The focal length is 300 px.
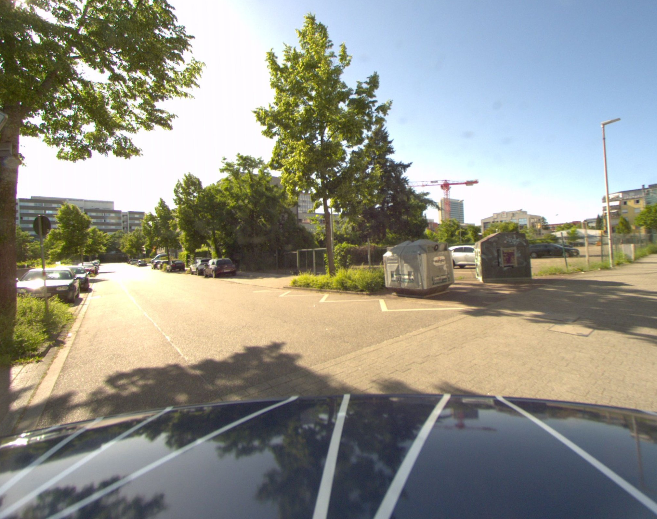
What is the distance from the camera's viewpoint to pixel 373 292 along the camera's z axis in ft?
32.1

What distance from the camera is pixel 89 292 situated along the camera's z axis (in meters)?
18.3

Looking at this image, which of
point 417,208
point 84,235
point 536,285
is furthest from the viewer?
point 417,208

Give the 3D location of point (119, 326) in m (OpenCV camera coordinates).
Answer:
(-5.32, 1.69, 8.02)

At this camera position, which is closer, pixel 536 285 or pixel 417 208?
pixel 536 285

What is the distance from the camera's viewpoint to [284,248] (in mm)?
31810

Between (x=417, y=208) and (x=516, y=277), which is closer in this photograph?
(x=516, y=277)

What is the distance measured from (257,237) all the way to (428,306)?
2519 centimetres

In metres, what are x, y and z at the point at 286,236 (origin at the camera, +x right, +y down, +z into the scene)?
(-4.70, -2.66, 33.77)

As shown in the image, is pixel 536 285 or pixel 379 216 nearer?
pixel 536 285

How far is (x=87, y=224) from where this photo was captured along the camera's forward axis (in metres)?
34.2

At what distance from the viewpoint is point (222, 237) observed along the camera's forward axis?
112 ft

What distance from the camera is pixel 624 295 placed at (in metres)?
7.34

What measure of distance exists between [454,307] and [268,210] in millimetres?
24512

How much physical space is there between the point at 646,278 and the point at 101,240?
66.8 m

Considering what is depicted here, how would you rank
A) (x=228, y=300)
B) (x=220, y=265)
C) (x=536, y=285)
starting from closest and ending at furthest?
(x=536, y=285) < (x=228, y=300) < (x=220, y=265)

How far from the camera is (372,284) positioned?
9.91 meters

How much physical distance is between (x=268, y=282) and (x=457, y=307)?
1262cm

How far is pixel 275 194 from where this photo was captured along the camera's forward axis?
31.0 metres

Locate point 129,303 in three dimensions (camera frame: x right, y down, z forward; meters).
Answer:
(-8.01, 1.74, 12.67)

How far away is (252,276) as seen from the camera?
2295 centimetres

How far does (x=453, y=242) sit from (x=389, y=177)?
73.0 ft

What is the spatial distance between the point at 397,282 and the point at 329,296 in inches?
126
